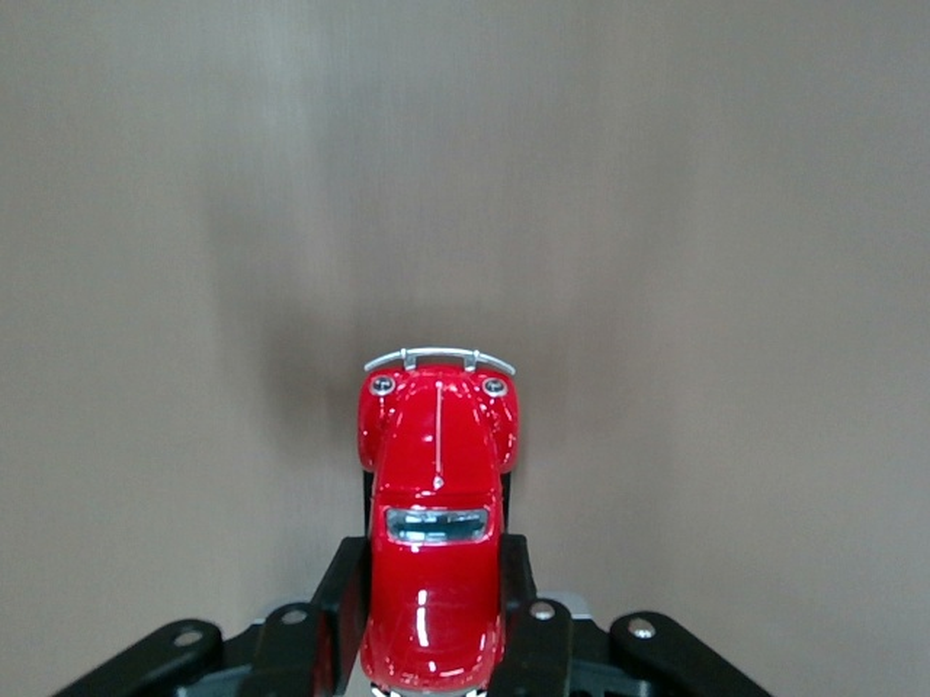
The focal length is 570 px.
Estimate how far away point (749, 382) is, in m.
0.181
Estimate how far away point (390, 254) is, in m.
0.163
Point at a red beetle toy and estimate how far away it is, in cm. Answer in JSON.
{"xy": [438, 417], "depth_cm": 14.6}
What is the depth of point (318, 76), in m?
0.154
